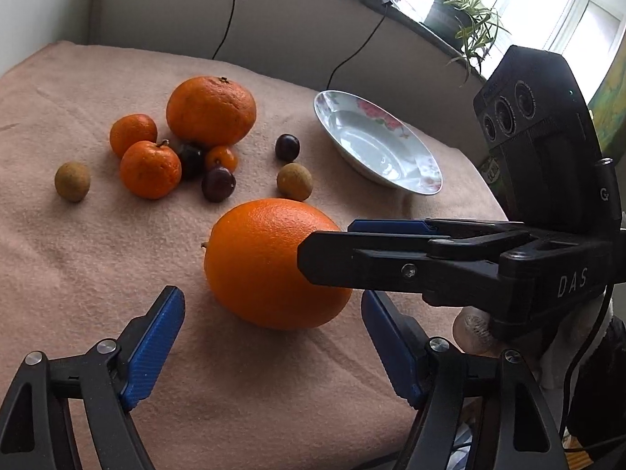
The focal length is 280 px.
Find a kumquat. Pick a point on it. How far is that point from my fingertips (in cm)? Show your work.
Where the fingertips would meet: pixel (274, 287), depth ≈ 13.1 cm
Kumquat: pixel (222, 158), depth ≈ 19.7 cm
Forward = object depth − fingertip depth = 19.7 − 13.1 = 6.6 cm
Right of the fingertips ≈ -3.8 cm
Down from the fingertips ≈ -7.5 cm
Total distance = √(forward² + right² + down²) = √(6.6² + (-3.8)² + (-7.5)²) = 10.7 cm
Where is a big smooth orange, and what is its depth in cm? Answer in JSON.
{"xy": [275, 262], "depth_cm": 11.3}
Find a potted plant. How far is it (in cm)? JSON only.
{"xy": [466, 21], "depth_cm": 39.8}
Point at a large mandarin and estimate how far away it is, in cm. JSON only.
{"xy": [210, 110], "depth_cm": 18.6}
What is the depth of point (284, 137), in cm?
24.3
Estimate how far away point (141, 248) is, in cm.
14.9
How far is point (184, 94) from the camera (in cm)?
18.6
